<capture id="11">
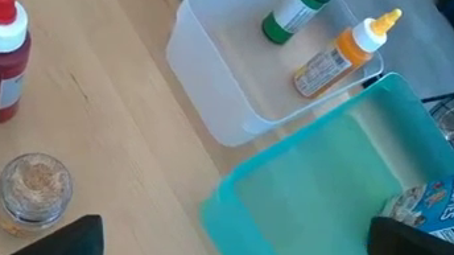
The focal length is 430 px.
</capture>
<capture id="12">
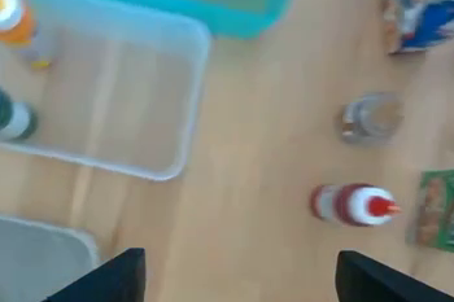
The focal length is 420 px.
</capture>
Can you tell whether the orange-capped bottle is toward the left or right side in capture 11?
right
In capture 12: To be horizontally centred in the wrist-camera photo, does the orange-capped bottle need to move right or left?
right
